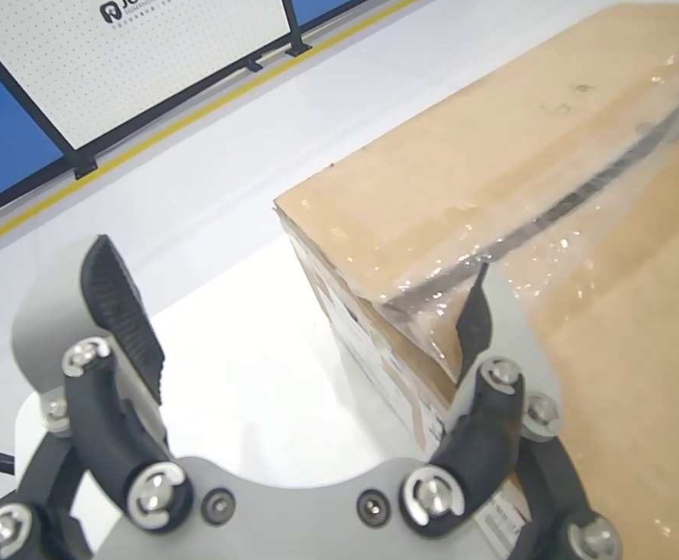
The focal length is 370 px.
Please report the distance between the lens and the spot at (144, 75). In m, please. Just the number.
1.84
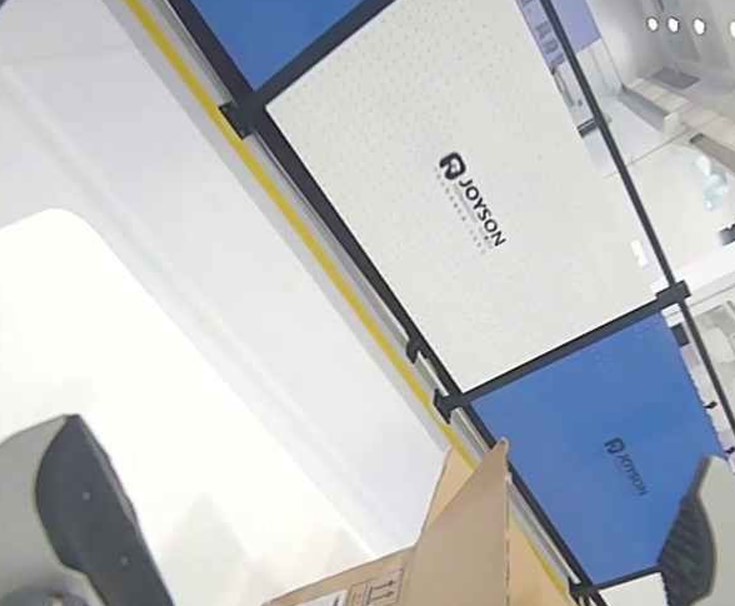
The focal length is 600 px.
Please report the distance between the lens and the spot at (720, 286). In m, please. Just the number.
5.22
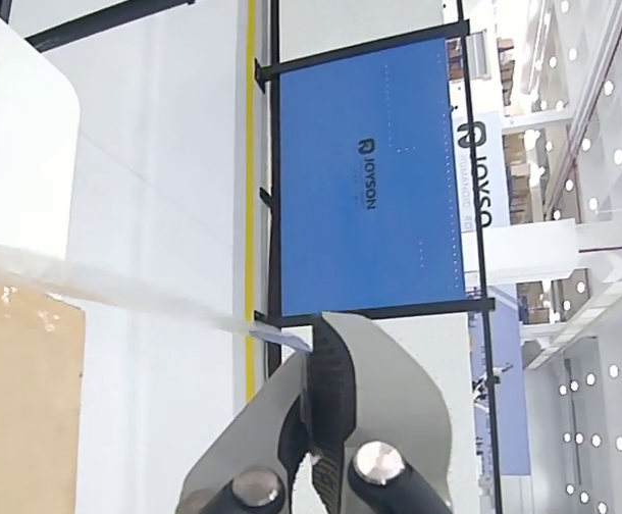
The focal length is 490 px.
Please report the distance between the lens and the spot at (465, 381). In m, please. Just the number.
2.21
